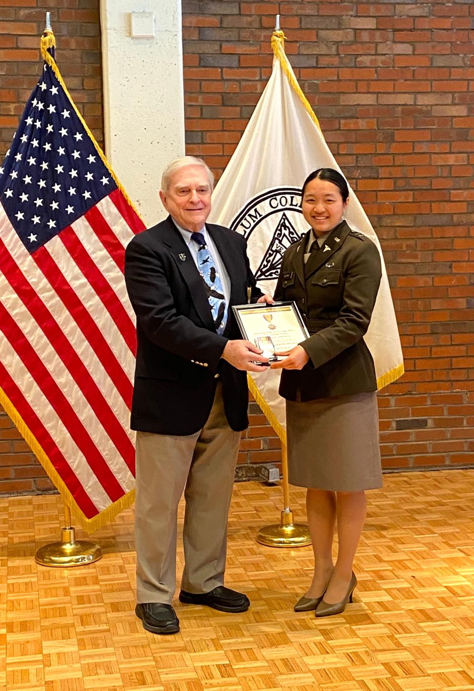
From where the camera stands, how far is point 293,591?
3.21 m

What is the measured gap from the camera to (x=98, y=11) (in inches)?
178

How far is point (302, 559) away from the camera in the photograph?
357 centimetres

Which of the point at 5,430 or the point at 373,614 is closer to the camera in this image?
the point at 373,614

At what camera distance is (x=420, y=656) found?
2643 mm

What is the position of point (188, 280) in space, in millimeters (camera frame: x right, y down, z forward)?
(-157, -211, 2803)

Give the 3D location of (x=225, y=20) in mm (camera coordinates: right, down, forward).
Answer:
(-60, -1755, 4641)

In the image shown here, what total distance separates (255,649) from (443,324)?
9.04ft

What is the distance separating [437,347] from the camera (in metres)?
4.98

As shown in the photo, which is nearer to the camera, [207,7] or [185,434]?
[185,434]

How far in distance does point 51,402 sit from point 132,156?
5.03 feet

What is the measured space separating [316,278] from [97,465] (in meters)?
1.37

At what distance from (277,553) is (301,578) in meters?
0.33

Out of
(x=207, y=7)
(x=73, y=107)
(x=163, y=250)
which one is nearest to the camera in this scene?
(x=163, y=250)

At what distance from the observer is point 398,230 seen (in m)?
4.89

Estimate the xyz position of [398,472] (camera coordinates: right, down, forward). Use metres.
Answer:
(0.93, 0.74, 4.97)

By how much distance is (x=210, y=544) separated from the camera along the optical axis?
3053 mm

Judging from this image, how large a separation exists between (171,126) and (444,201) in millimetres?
1615

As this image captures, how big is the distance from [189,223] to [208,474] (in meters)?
0.88

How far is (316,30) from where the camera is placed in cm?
471

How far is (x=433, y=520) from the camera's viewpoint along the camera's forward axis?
13.3 ft

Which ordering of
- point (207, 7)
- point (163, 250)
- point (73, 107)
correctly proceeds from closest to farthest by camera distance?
point (163, 250)
point (73, 107)
point (207, 7)
